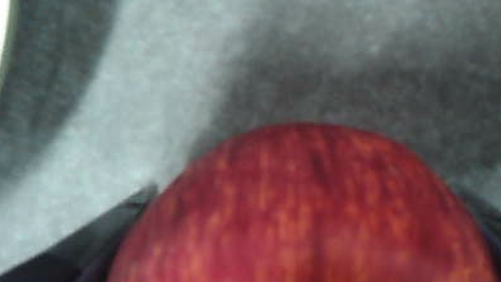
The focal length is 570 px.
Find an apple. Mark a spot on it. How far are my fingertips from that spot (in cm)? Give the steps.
Where the fingertips would meet: pixel (302, 201), depth: about 13.4 cm
Apple: pixel (309, 245), depth: about 7.8 cm
Ahead = object depth - fingertip depth = 7.8 - 13.4 = -5.6 cm
Right of the fingertips: about 0.1 cm
Down from the fingertips: about -0.5 cm
Distance = sqrt(ahead^2 + right^2 + down^2) = sqrt((-5.6)^2 + 0.1^2 + (-0.5)^2) = 5.6 cm
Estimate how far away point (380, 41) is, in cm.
13.4
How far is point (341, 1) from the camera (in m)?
0.13
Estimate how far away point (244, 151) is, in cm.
9.8
